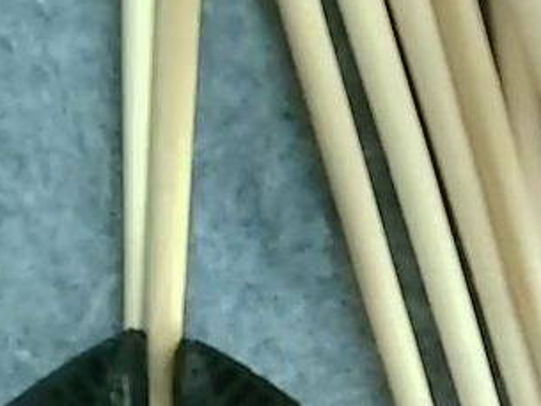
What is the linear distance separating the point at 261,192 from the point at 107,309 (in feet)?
0.101

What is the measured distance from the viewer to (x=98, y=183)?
120 mm

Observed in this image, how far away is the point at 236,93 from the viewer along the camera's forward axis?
11.9 cm

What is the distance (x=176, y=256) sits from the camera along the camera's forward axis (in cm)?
12.2

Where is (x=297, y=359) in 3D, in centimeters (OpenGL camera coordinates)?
(0.4, -2.5, -13.1)

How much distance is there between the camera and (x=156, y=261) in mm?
121

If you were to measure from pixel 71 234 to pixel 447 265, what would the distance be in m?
0.058

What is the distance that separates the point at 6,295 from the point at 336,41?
6.4 centimetres

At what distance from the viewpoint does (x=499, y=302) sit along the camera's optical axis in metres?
0.126

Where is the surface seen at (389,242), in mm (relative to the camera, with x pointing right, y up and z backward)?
(19, -6, -127)

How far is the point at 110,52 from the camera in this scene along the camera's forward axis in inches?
4.54

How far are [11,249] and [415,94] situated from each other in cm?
6.5

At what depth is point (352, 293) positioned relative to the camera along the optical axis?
0.422 ft

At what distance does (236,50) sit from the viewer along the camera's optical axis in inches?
4.62

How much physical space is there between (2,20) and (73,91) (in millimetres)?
14

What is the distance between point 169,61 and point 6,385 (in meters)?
0.058

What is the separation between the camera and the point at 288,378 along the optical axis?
0.430 feet

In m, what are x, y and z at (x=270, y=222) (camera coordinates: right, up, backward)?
(0.000, -0.003, -0.124)
